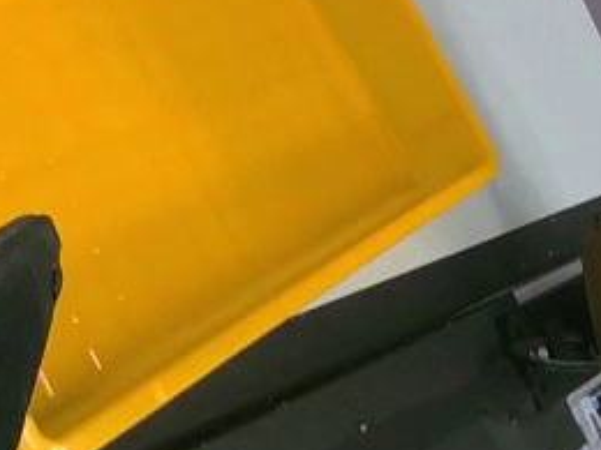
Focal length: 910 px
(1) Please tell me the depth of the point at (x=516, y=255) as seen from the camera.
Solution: 694 mm.
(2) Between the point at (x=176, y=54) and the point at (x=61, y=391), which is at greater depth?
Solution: The point at (x=176, y=54).
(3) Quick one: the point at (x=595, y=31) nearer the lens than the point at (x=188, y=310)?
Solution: No.
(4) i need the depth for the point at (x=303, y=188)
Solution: 562 mm.
